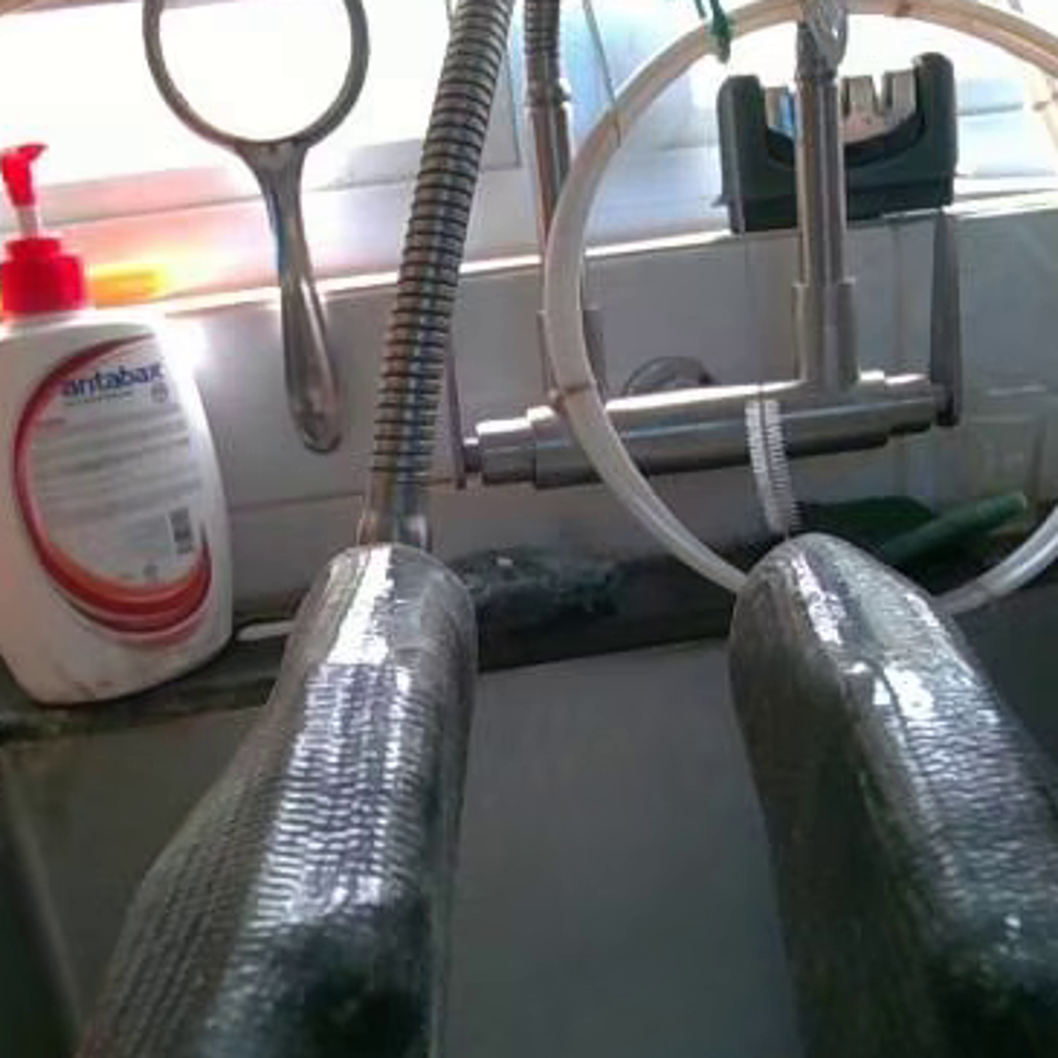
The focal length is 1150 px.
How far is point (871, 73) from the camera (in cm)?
46.3
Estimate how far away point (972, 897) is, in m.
0.059
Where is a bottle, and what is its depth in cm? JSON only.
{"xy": [85, 485], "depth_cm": 39.9}
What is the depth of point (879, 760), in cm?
6.8
